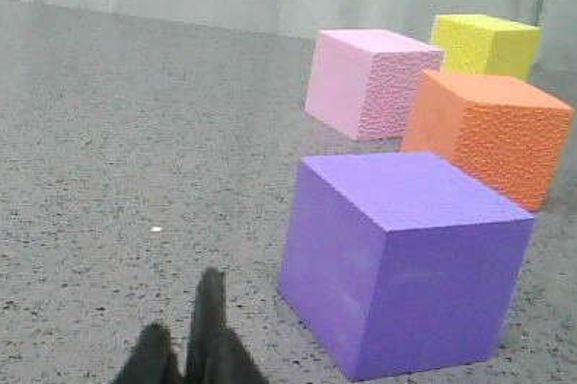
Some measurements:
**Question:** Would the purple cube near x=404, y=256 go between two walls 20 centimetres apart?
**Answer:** yes

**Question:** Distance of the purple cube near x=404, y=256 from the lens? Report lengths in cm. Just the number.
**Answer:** 22.8

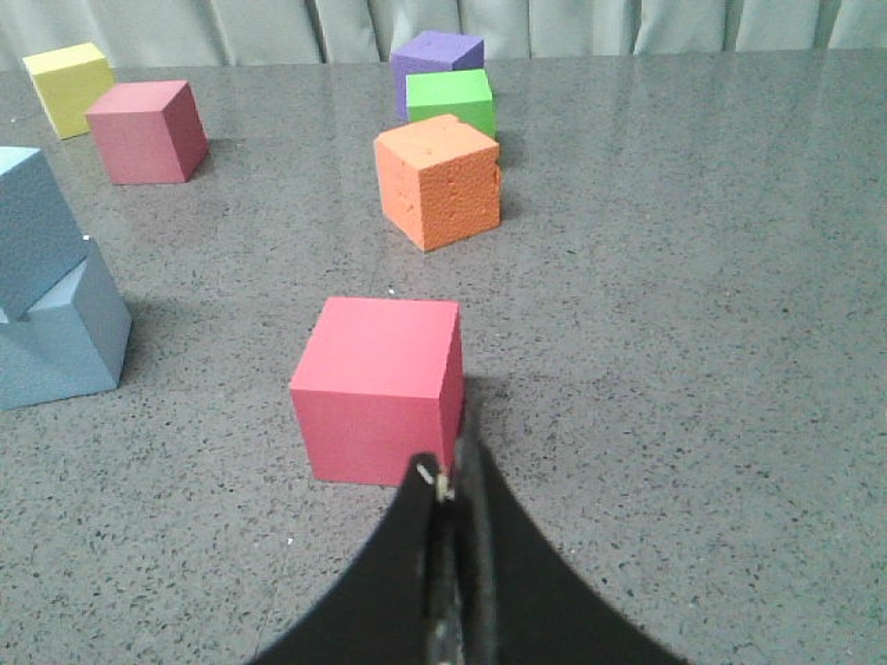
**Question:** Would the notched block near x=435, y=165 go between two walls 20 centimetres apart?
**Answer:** yes

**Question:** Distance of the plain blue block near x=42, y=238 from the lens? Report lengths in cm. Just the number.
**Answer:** 32.9

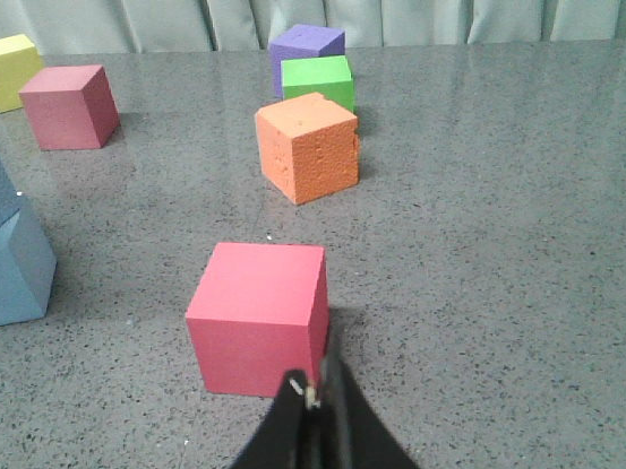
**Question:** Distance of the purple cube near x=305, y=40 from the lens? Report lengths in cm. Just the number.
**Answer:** 57.5

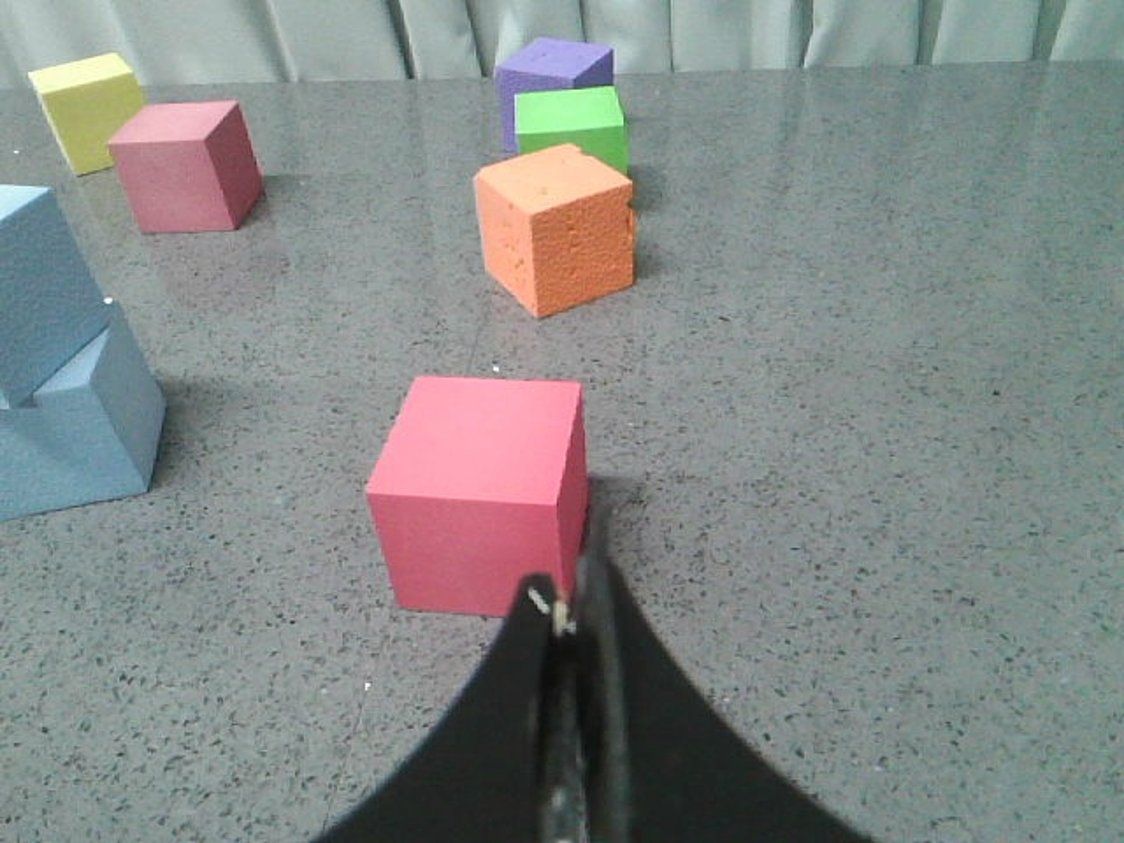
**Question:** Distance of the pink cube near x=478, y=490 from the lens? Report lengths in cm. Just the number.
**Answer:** 27.0

